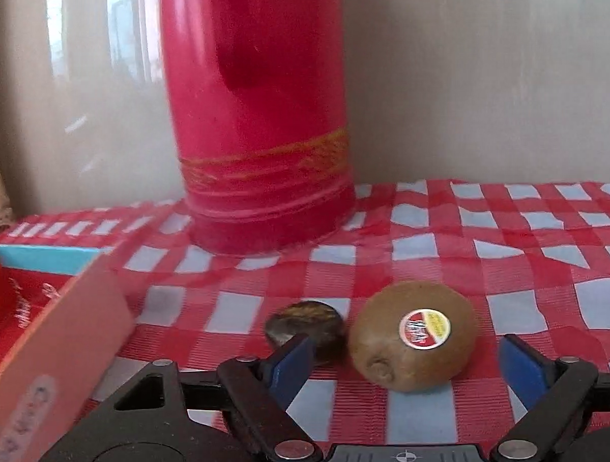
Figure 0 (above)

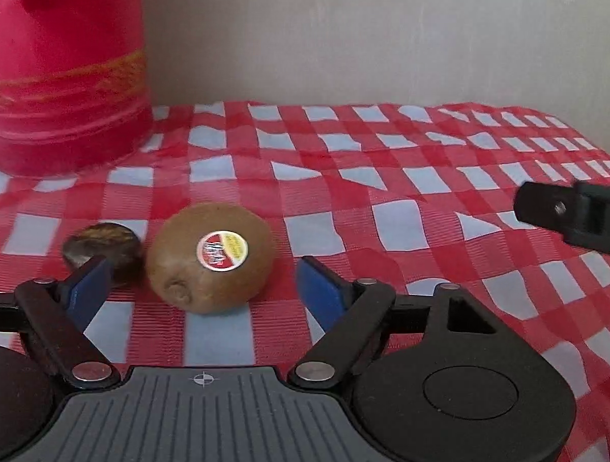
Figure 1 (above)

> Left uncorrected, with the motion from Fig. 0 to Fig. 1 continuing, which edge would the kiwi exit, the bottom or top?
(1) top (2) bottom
(1) top
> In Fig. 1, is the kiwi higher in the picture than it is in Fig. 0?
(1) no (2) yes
(2) yes
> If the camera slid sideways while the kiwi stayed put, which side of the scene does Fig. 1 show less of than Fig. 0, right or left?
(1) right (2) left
(2) left
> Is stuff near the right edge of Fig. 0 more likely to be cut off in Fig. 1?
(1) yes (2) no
(2) no
